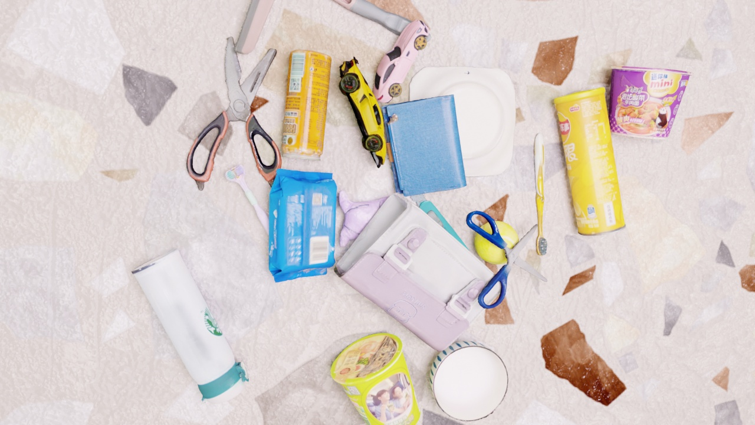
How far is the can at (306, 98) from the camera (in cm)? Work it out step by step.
Edges: (311, 50), (300, 158)
True size across the line of sight ≈ 15.0 cm
Apparent size = √((311 − 300)² + (158 − 50)²) = 109 px
Focal length ≈ 540 px
Distance from the camera = focal length × true size ÷ apparent size = 540 × 15.0 ÷ 109 = 74.3 cm
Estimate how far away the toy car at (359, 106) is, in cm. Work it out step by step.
Edges: (343, 62), (384, 162)
True size across the line of sight ≈ 15.2 cm
Apparent size = √((384 − 343)² + (162 − 62)²) = 108 px
Distance from the camera = focal length × true size ÷ apparent size = 540 × 15.2 ÷ 108 = 76.0 cm
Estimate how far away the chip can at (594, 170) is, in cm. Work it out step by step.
Edges: (579, 92), (603, 233)
True size across the line of sight ≈ 21.5 cm
Apparent size = √((603 − 579)² + (233 − 92)²) = 143 px
Distance from the camera = focal length × true size ÷ apparent size = 540 × 21.5 ÷ 143 = 81.2 cm
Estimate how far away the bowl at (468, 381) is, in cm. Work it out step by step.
Edges: (468, 341), (468, 421)
True size across the line of sight ≈ 12.3 cm
Apparent size = 421 − 341 = 80 px
Distance from the camera = focal length × true size ÷ apparent size = 540 × 12.3 ÷ 80 = 83.0 cm
